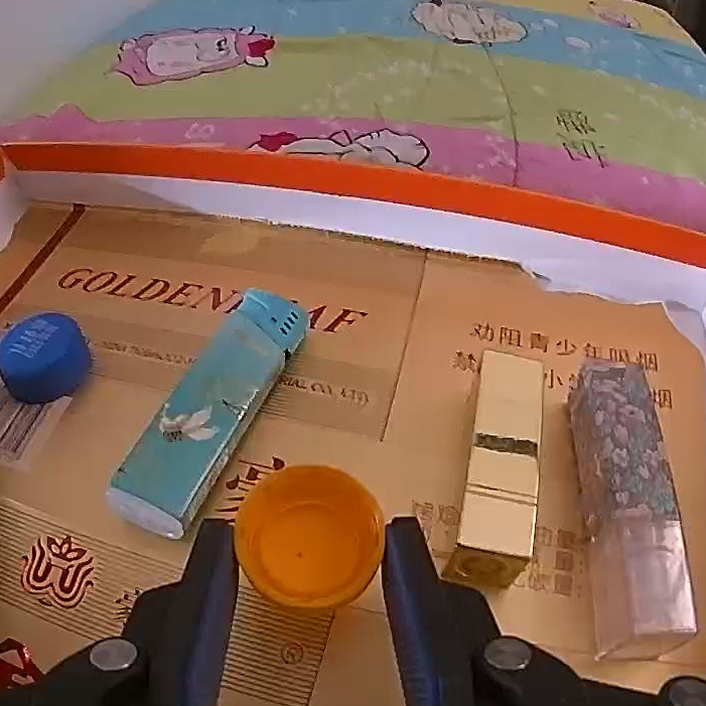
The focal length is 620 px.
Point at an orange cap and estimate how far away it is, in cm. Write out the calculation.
Position in the image: (310, 537)
Edge pixels: (309, 464), (309, 610)
Size in pixels = 610 - 464 = 146 px
True size ≈ 3.0 cm
Distance from the camera = focal length · true size / size in pixels = 620 · 3.0 / 146 = 12.7 cm
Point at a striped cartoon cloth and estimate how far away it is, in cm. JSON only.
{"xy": [421, 77], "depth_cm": 32.6}
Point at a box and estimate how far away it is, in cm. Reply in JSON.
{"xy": [371, 172], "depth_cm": 20.5}
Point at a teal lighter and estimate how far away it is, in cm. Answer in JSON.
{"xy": [209, 414], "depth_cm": 16.2}
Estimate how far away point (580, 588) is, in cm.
13.9
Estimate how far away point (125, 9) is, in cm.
47.2
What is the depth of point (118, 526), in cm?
15.3
